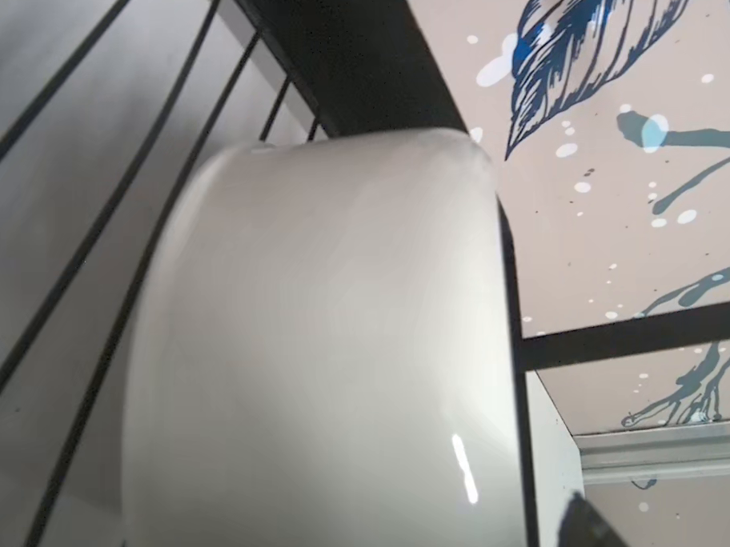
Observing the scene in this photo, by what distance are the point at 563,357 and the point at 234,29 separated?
0.150 metres

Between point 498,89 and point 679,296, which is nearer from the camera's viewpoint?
point 498,89

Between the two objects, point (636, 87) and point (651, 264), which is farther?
point (651, 264)

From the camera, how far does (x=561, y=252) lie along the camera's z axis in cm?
46.9

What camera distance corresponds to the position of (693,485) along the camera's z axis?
62.1 cm

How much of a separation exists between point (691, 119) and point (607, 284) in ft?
0.553

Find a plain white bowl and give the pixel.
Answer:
(318, 369)

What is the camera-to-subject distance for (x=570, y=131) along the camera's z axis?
1.256 feet

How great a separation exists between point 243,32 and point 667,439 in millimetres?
659

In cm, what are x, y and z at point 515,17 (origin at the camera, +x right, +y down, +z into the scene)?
(9.5, -15.1, 32.6)

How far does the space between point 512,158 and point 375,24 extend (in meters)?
0.259

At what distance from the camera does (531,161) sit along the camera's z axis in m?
0.404

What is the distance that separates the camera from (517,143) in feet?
1.292

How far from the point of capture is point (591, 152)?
1.289 feet

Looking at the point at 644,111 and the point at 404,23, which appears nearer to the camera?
the point at 404,23

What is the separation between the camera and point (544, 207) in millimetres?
435

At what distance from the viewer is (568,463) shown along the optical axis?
563 mm

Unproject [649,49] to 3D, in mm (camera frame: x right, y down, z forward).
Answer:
(183, -135, 332)
